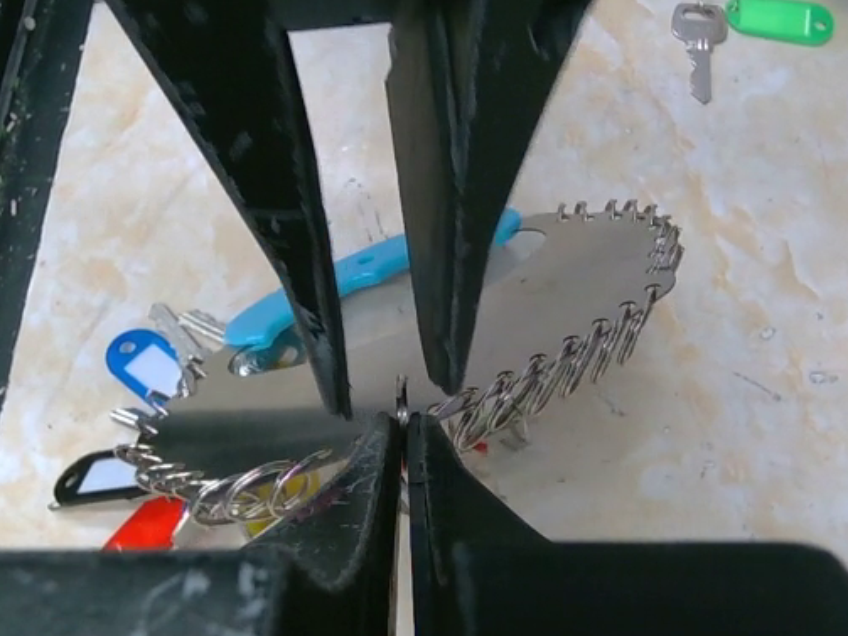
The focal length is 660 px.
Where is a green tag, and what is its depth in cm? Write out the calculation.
Position in the image: (771, 17)
Opposite edges: (725, 10), (833, 28)
Apparent span = sqrt((833 - 725)^2 + (28 - 10)^2) = 109 px
Real span: about 4.9 cm
Depth = focal length * real span / apparent span = 660 * 4.9 / 109 = 29.7 cm
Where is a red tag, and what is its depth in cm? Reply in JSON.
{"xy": [149, 528], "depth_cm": 22.6}
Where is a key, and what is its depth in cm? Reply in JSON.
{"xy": [700, 26], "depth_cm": 29.9}
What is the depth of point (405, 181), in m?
0.134
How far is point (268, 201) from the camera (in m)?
0.097
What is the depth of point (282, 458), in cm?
16.5
